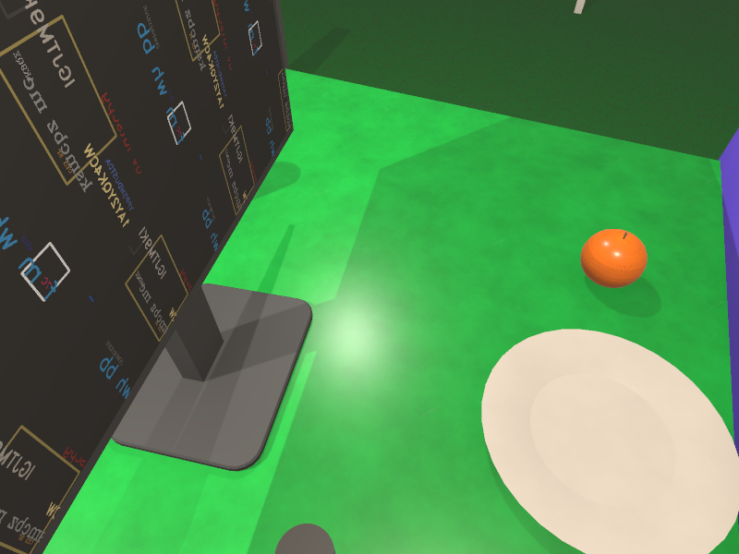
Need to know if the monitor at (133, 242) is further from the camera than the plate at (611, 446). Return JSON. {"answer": false}
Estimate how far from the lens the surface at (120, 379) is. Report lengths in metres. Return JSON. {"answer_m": 0.376}
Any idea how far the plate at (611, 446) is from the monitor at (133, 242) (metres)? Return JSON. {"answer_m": 0.485}
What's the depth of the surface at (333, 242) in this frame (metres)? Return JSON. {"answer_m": 0.698}
